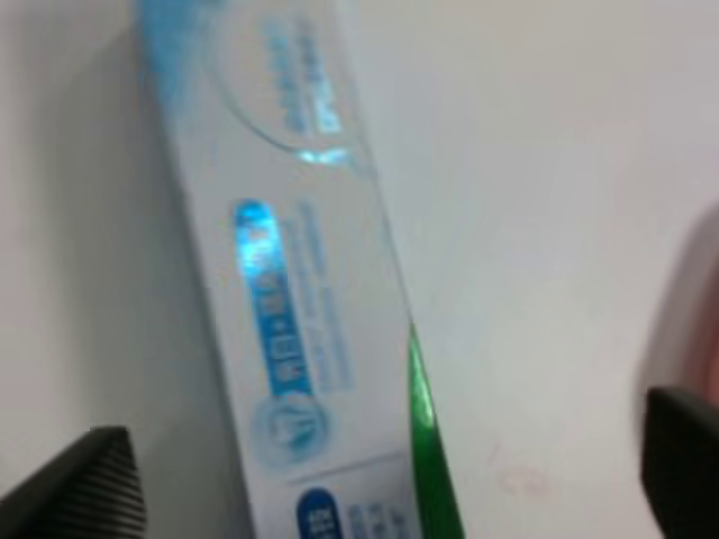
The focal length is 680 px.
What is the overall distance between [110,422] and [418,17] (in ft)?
0.525

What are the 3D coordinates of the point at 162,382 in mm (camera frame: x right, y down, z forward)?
(-53, 32, 185)

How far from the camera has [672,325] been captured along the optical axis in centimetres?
22.4

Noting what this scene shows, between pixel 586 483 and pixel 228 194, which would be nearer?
pixel 228 194

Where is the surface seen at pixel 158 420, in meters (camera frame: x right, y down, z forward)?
(-0.053, 0.041, 0.183)

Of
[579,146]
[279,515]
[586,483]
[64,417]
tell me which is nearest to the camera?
[279,515]

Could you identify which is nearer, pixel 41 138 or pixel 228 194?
pixel 228 194

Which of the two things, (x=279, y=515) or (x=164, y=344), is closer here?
(x=279, y=515)

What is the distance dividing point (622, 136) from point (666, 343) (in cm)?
7.2

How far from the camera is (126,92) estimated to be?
0.667 ft

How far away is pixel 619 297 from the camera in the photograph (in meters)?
0.223

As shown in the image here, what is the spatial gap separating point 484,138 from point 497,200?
0.071ft

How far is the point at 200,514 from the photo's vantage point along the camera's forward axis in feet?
0.588

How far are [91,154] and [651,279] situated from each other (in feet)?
0.587

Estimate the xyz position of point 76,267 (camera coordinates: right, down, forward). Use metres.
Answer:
(-0.077, 0.001, 0.188)

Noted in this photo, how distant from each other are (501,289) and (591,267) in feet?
0.108

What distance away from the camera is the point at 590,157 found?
0.767ft

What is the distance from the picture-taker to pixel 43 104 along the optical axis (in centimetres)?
19.7

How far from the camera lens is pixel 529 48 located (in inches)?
9.42

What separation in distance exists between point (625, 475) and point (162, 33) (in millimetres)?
177

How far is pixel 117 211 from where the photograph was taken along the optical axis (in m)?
0.194

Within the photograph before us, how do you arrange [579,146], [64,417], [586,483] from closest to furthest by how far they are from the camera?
1. [64,417]
2. [586,483]
3. [579,146]

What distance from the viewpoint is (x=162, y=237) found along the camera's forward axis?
0.639 feet
